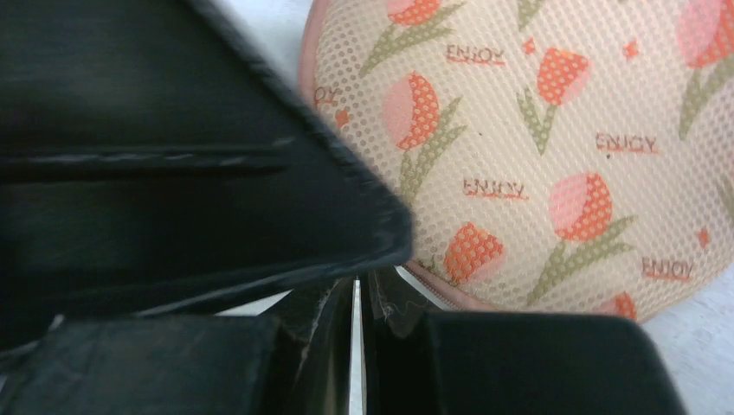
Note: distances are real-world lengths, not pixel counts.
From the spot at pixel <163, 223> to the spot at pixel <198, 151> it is 1.3cm.
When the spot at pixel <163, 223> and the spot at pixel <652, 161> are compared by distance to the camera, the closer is the spot at pixel <163, 223>.
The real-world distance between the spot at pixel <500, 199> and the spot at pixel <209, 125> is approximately 9.5cm.
